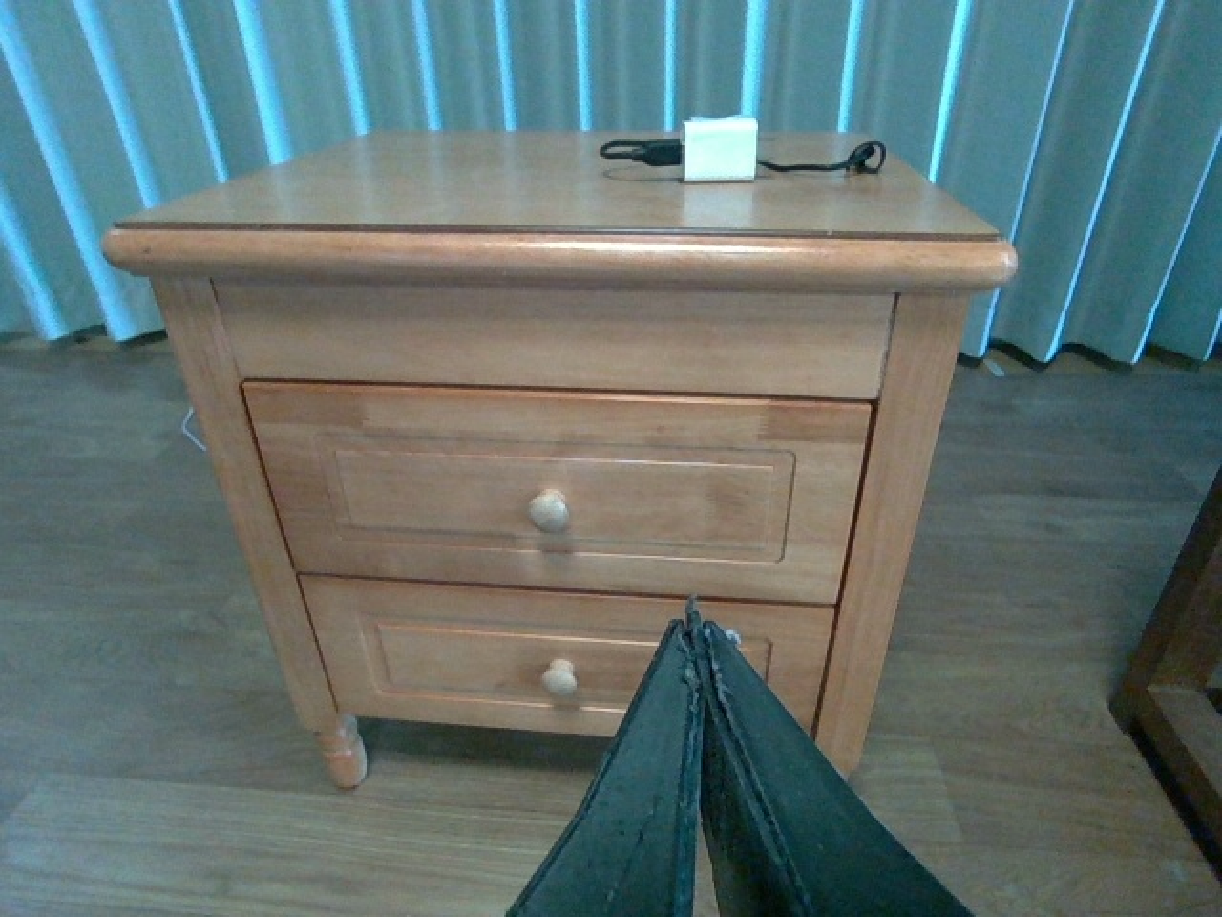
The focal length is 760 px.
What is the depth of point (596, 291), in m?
0.406
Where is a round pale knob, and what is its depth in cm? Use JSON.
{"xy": [548, 511], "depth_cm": 46.0}
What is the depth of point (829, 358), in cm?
41.3
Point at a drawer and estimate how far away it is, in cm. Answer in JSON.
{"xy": [455, 486], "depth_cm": 48.1}
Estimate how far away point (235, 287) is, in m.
0.429
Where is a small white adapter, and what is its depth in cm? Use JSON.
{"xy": [718, 144], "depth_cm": 49.6}
